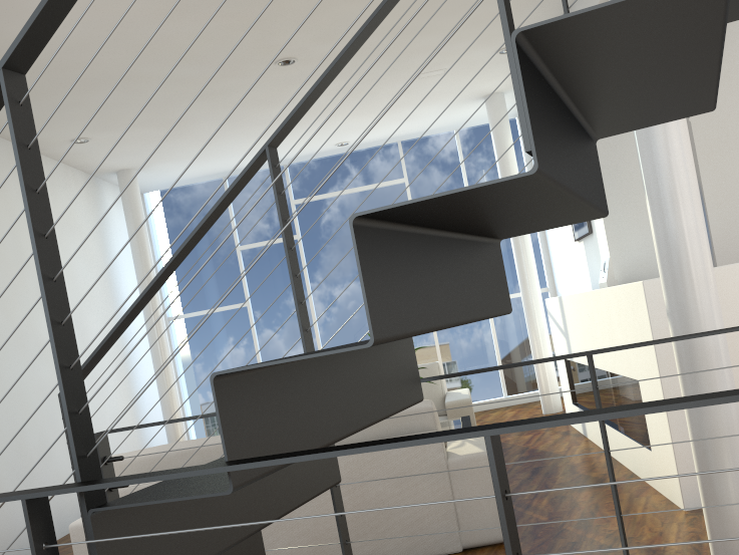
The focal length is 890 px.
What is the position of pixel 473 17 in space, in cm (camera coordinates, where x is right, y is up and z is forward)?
(56, 139, 490)

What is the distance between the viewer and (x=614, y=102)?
5.19 ft

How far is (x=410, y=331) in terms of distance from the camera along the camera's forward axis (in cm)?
128

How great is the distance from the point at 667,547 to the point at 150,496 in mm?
2003

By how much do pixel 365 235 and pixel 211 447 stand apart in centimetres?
230

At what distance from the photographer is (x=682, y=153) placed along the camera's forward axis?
2.52 metres

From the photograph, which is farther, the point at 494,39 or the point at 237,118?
the point at 237,118

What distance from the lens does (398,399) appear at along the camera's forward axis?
1906 mm

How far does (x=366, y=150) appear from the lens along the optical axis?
7794mm

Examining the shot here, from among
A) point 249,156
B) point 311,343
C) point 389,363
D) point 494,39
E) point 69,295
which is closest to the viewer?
point 389,363

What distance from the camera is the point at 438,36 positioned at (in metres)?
5.11

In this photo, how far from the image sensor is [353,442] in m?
3.27

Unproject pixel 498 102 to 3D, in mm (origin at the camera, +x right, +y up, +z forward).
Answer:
(954, 1281, 6666)

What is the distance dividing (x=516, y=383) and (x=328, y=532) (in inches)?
183

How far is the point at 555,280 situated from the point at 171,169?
10.7 ft

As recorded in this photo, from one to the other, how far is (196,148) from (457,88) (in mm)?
1945

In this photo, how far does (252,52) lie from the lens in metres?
4.78

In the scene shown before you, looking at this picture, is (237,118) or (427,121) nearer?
(237,118)

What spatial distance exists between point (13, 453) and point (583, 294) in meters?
3.13

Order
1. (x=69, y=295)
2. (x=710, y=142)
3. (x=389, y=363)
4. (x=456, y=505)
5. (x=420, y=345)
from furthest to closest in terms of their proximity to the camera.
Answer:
(x=420, y=345)
(x=69, y=295)
(x=710, y=142)
(x=456, y=505)
(x=389, y=363)

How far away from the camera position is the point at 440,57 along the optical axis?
5.52 m

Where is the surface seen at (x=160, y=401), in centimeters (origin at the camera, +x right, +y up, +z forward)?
(-160, -95, 677)

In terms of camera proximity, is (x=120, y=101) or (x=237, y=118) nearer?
(x=120, y=101)
